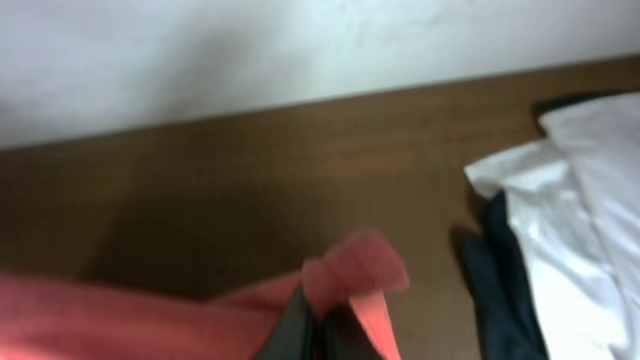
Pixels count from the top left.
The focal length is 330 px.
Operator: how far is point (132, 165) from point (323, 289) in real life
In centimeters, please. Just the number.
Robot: 67.8
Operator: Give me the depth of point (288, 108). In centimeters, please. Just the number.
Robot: 60.0
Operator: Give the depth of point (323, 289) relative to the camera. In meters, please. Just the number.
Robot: 0.083
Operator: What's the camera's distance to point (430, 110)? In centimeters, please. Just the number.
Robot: 53.0
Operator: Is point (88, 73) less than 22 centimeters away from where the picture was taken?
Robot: nope
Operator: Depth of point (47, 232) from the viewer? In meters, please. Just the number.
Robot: 0.645
